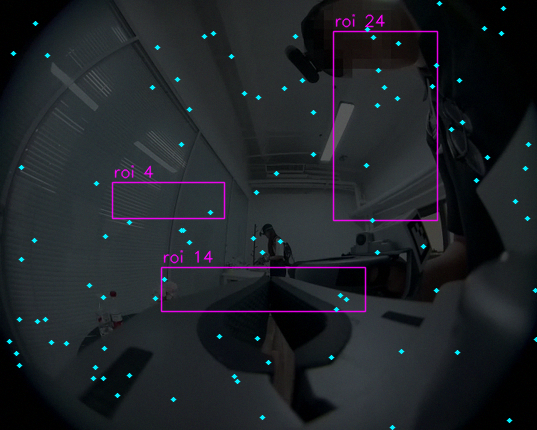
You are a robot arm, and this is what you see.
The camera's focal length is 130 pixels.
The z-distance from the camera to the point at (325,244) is ten feet.
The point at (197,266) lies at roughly four feet from the camera.
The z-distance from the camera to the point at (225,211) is six feet.
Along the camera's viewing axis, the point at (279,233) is ten feet out.
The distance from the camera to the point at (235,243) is eight feet.
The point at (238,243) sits eight feet from the camera.
